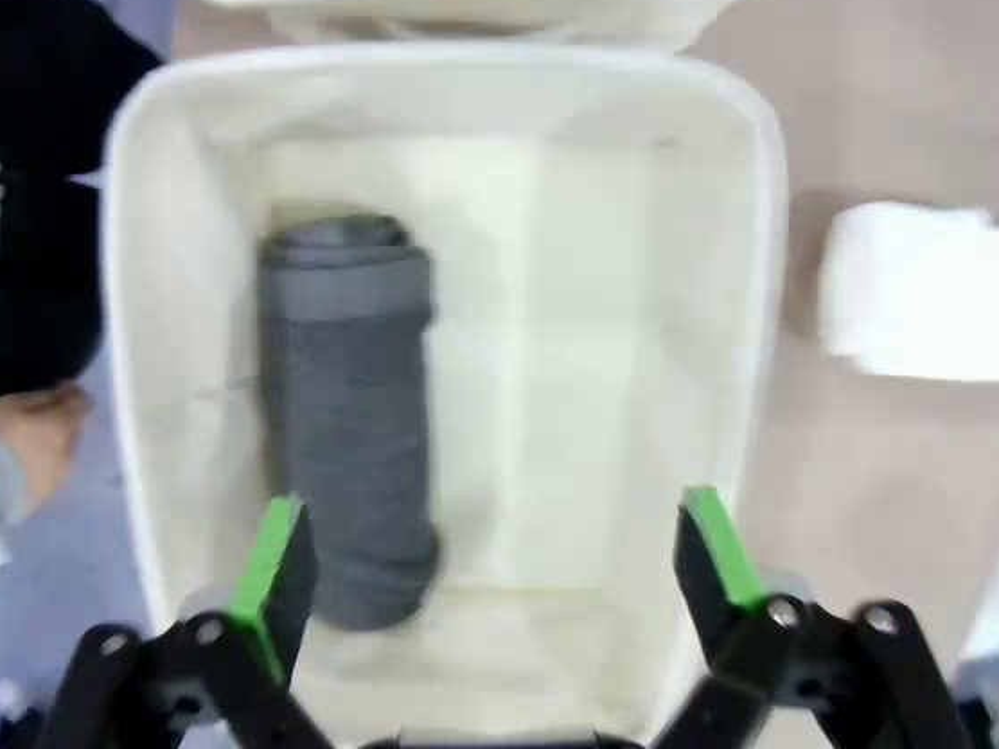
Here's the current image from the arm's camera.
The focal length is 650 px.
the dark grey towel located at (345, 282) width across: 7.3 cm
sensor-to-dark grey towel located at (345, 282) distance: 26.4 cm
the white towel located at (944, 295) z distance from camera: 25.9 cm
